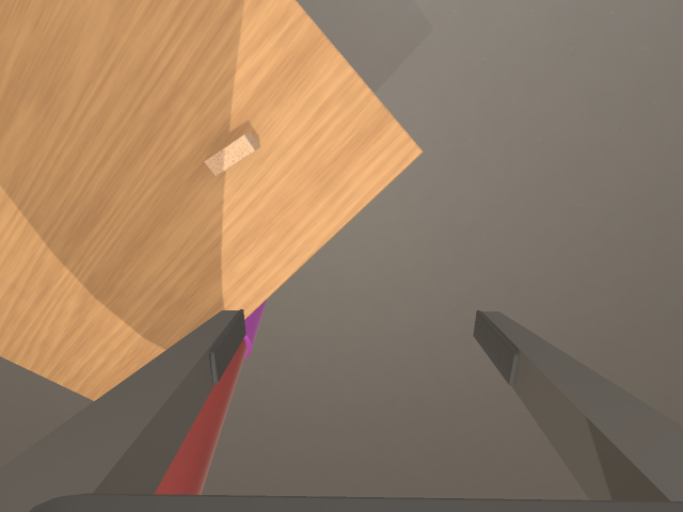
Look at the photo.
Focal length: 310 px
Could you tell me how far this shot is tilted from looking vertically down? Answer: ~27 deg.
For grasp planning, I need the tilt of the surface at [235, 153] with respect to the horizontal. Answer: ~0 deg.
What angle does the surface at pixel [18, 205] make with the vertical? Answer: ~90 deg.
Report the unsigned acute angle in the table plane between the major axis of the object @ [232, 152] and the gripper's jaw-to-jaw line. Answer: ~30 deg.
